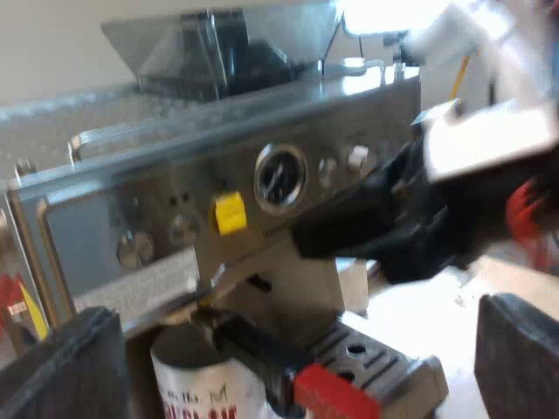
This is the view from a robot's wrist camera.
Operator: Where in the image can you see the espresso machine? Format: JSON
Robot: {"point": [175, 201]}
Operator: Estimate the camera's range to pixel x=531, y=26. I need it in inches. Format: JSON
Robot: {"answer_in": 9.2}
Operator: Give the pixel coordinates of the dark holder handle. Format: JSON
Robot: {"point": [258, 349]}
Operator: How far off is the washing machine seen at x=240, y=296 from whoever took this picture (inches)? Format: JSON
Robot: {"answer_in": null}
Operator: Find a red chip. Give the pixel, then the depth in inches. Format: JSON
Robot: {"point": null, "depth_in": null}
